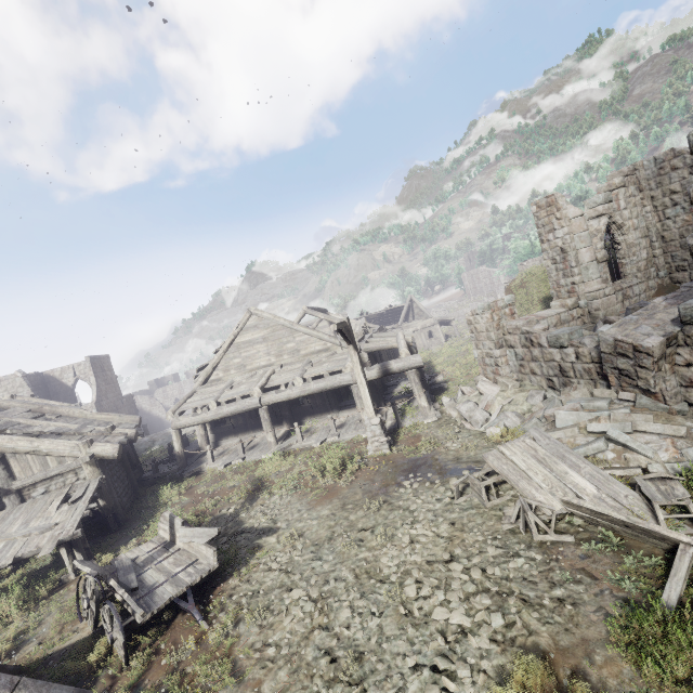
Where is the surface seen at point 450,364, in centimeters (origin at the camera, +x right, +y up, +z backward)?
(613, -105, -2031)

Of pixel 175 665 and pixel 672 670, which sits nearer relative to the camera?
pixel 672 670

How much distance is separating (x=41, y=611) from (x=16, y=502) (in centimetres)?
491

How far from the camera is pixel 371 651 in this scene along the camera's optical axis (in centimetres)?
506

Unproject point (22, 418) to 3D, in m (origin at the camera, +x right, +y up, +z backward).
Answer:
(-12.97, -2.88, -13.86)

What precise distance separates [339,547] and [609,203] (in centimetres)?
1736

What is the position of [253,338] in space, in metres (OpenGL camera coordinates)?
(-4.63, 0.41, -17.34)

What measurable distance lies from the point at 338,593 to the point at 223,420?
14941mm

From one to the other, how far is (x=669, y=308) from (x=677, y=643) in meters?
7.61

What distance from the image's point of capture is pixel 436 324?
3884 cm

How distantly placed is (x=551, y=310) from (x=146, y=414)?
2367 inches

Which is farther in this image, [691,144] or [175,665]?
[691,144]

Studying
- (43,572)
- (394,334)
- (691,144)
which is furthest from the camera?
(394,334)

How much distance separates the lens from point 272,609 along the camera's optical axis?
641cm

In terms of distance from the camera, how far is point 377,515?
836 centimetres

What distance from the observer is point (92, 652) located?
6.49 metres

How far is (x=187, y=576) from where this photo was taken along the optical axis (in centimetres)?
712

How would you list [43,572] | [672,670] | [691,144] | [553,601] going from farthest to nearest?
[43,572] → [691,144] → [553,601] → [672,670]

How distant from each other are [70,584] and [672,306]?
17.1 m

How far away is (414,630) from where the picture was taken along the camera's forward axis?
5.17 meters

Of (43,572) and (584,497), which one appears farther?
(43,572)

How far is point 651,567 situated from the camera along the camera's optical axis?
4.99 meters

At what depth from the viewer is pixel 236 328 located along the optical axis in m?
17.3
